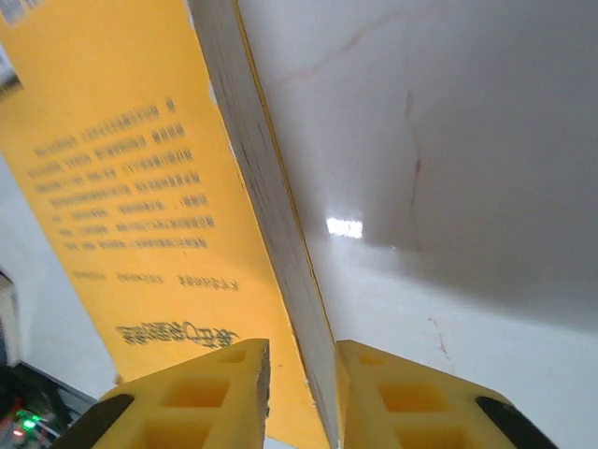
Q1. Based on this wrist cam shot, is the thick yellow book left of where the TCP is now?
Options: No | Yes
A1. Yes

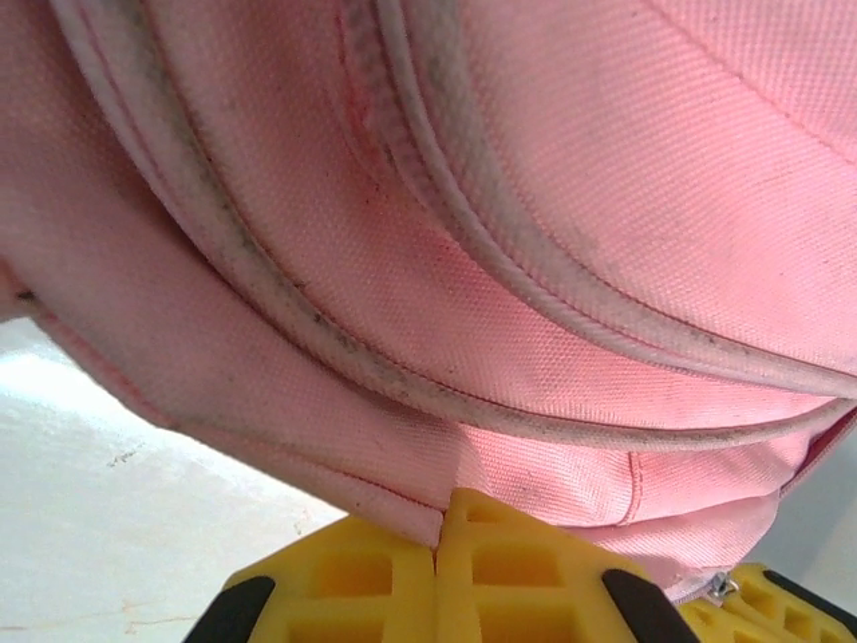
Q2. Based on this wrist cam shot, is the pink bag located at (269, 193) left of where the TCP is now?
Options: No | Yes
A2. Yes

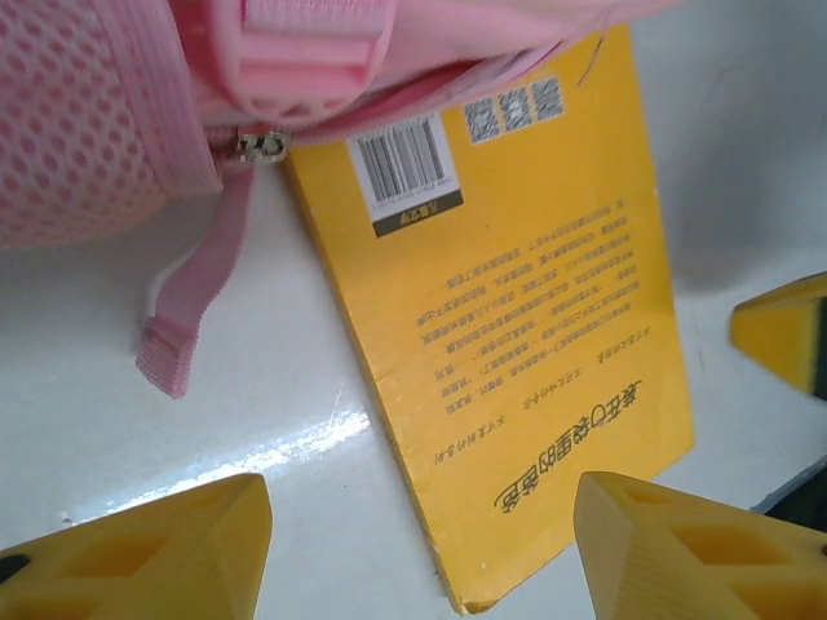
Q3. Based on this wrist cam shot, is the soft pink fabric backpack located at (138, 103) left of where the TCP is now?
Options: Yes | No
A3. Yes

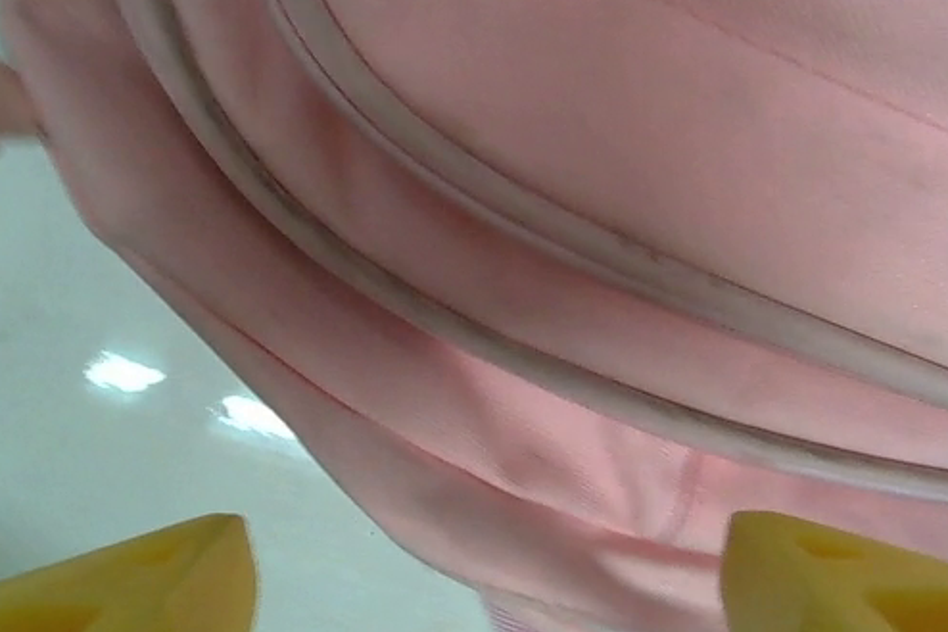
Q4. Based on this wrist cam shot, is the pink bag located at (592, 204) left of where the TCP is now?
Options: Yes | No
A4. No

